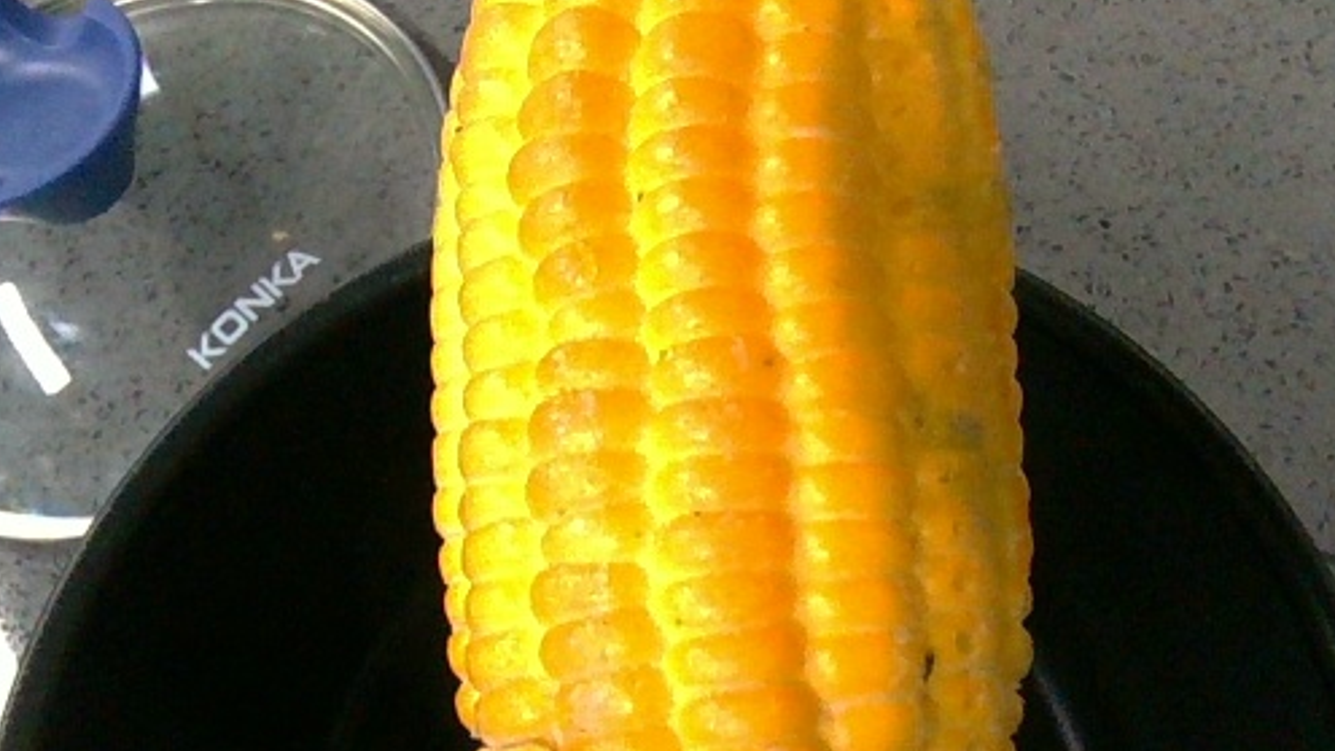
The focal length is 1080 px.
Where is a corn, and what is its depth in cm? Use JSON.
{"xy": [733, 493], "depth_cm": 6.9}
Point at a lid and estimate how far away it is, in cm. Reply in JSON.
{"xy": [111, 176], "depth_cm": 22.7}
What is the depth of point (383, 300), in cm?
15.6
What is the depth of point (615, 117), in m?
0.077
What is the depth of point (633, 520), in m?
0.071
